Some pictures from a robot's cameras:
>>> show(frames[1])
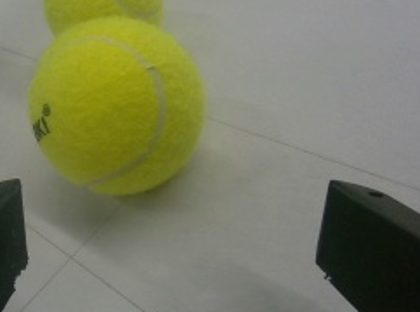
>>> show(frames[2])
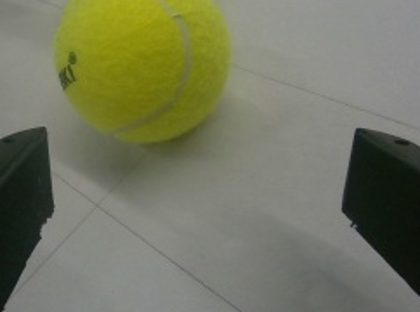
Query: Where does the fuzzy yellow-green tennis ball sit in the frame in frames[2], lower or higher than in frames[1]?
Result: higher
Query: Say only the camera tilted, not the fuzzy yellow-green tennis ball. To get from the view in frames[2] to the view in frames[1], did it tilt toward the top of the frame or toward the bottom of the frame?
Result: toward the top of the frame
